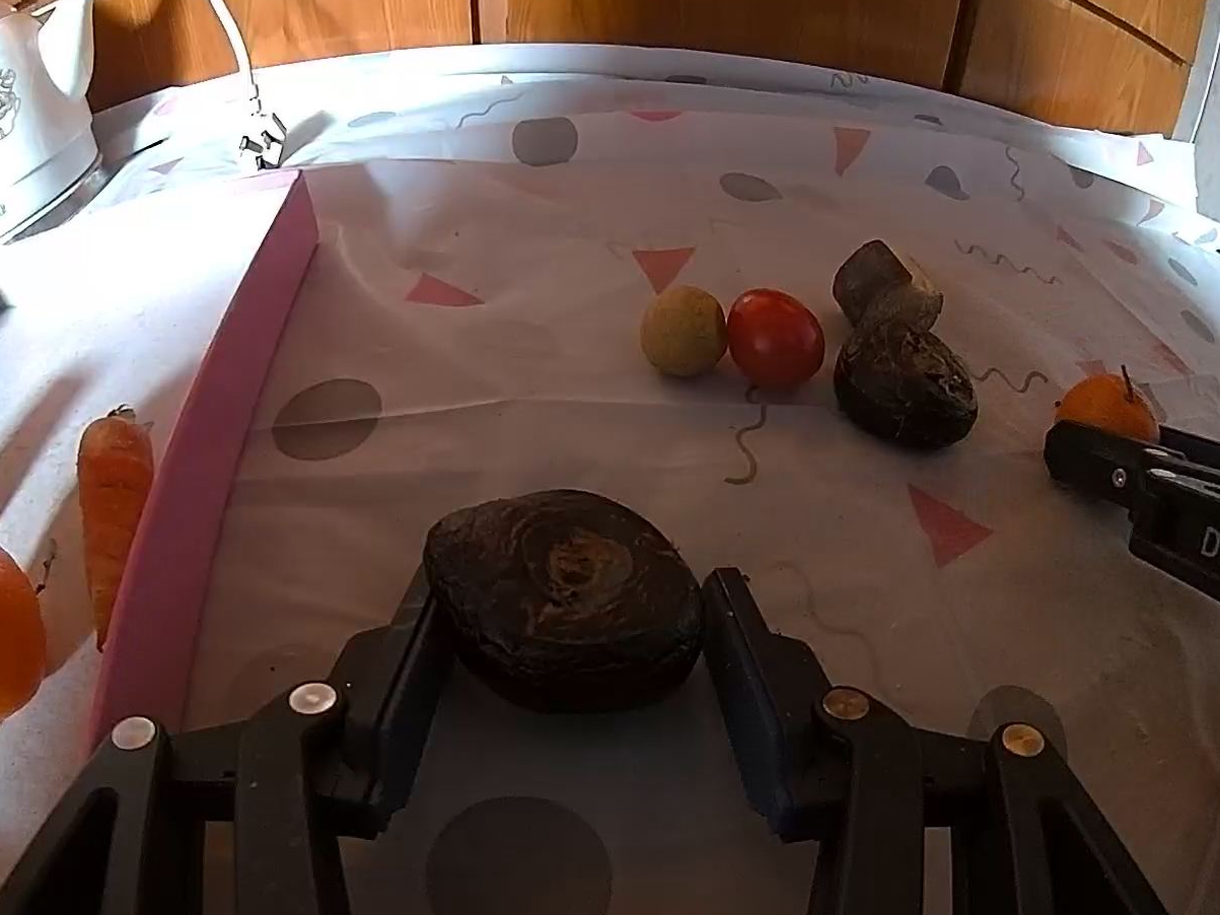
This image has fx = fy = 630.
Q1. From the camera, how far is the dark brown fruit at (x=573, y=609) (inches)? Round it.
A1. about 4 inches

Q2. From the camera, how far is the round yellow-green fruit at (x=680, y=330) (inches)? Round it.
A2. about 6 inches

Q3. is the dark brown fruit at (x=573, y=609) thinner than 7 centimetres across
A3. yes

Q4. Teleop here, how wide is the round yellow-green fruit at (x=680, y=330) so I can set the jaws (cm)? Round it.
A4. about 2 centimetres

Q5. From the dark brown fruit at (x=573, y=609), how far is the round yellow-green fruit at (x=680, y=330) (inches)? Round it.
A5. about 4 inches

